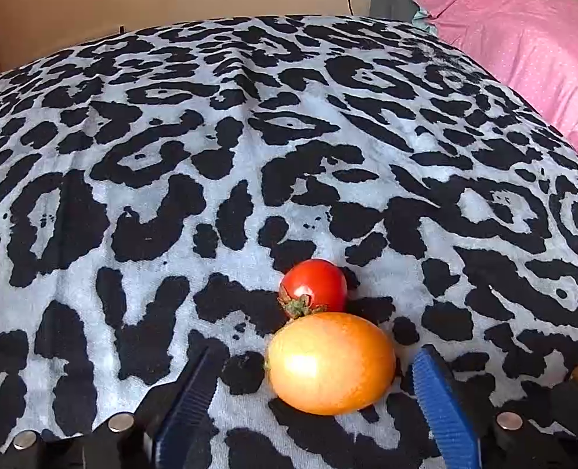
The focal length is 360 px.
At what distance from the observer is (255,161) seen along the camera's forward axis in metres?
0.199

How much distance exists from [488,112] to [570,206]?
11.4 cm

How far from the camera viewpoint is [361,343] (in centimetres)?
10.9

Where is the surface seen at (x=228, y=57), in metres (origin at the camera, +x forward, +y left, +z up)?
(0.284, 0.054, 0.156)

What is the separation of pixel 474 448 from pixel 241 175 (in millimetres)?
168

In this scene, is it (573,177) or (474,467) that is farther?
(573,177)

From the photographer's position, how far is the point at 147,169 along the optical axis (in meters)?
0.191

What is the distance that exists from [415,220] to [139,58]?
11.33 inches

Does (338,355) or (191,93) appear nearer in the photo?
(338,355)

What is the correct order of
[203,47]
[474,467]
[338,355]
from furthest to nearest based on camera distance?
[203,47]
[338,355]
[474,467]

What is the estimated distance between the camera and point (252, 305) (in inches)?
5.92

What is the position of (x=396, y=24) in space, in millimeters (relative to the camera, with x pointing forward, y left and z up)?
(393, -133, 277)

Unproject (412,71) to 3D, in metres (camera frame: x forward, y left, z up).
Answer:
(0.305, -0.116, 0.159)

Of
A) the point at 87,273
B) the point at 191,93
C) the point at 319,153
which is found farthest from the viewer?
the point at 191,93

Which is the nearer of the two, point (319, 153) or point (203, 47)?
point (319, 153)

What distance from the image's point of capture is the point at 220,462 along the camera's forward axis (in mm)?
109

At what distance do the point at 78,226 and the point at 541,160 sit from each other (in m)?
0.330

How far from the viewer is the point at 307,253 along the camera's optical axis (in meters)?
0.167

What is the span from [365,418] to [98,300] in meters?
0.125

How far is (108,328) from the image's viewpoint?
0.449ft

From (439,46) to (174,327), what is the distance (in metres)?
0.412

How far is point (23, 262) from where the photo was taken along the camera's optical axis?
0.492ft

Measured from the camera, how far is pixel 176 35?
1.057 ft
